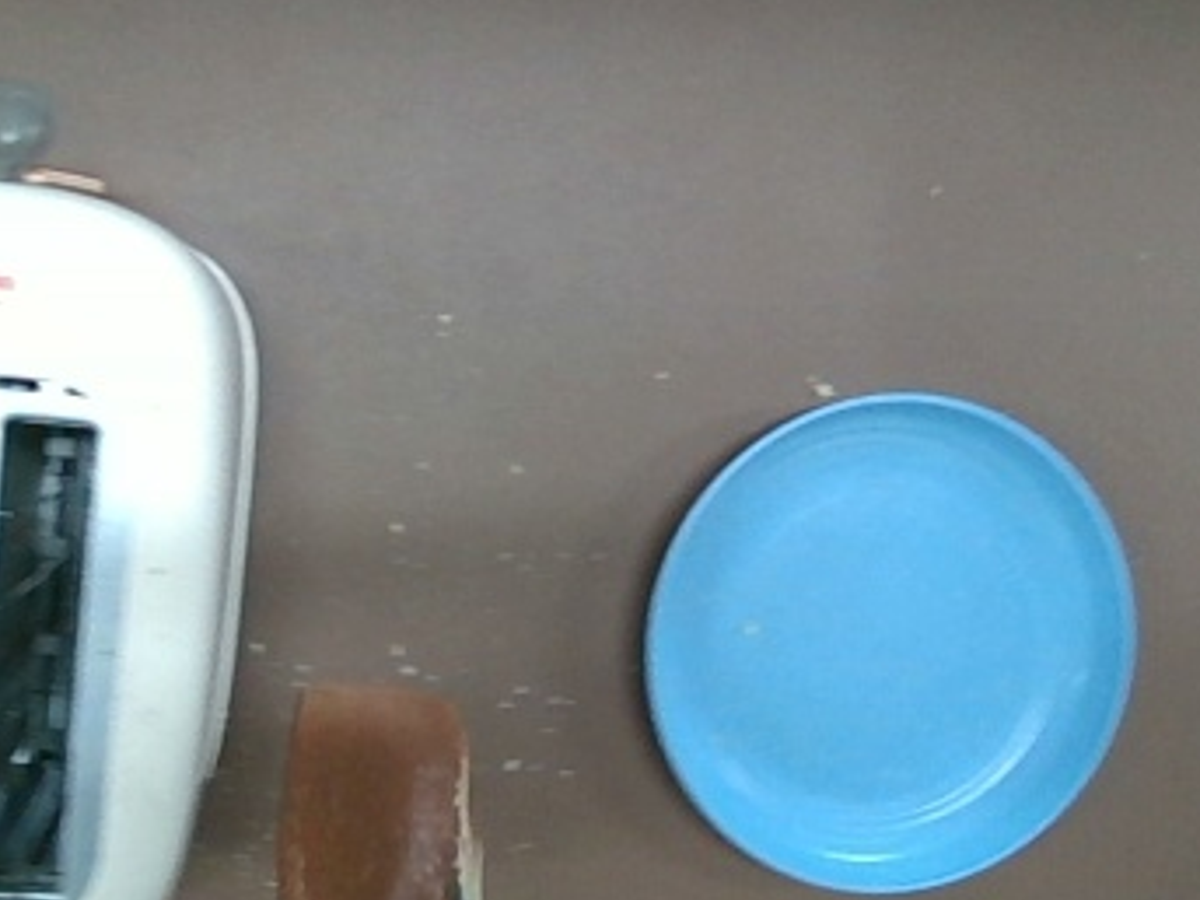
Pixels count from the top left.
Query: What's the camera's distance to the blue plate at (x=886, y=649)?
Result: 0.547 m
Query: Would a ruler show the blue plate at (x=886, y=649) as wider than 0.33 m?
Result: no
